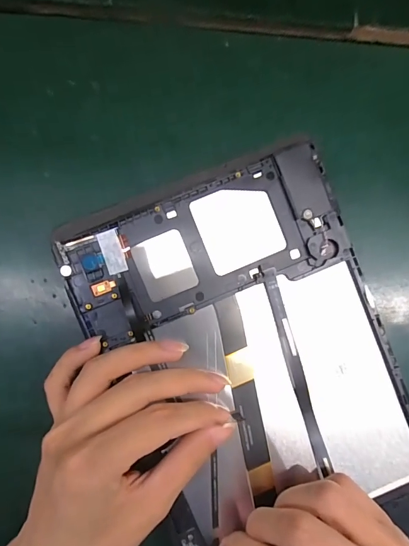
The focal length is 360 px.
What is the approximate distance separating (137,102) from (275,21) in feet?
0.30

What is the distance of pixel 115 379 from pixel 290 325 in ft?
0.32

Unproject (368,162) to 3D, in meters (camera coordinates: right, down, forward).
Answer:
(0.100, -0.065, 0.246)

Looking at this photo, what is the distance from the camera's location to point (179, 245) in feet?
0.64

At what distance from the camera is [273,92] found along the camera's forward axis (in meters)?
0.24

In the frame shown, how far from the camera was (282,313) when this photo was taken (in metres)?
0.20

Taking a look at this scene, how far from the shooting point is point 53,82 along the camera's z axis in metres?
0.22

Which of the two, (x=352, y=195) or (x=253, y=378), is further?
(x=352, y=195)

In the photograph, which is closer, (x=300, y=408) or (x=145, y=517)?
(x=145, y=517)

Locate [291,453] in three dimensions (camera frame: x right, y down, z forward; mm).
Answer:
(48, 101, 191)

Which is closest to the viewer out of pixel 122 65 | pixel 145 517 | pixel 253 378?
pixel 145 517

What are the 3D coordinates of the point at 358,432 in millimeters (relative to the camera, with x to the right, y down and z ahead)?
(86, 91, 197)

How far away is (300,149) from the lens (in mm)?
206

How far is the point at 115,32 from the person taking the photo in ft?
0.73

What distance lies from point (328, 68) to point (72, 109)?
15.4 cm

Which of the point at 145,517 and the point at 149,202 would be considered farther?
the point at 149,202

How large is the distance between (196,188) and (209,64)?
3.20 inches

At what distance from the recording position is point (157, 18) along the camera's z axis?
226 millimetres

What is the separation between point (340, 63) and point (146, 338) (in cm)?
20.3

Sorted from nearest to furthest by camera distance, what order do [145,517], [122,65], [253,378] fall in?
[145,517] < [253,378] < [122,65]

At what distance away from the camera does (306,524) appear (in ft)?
0.48

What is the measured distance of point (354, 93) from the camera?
9.83 inches

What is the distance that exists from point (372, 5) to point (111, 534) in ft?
1.05
